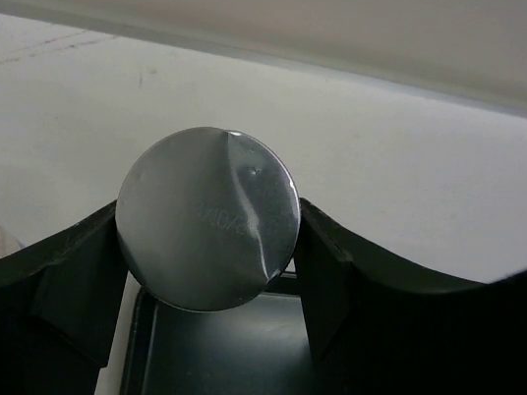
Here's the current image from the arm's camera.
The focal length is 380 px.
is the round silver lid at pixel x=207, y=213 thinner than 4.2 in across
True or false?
True.
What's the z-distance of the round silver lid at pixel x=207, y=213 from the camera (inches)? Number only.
4.5
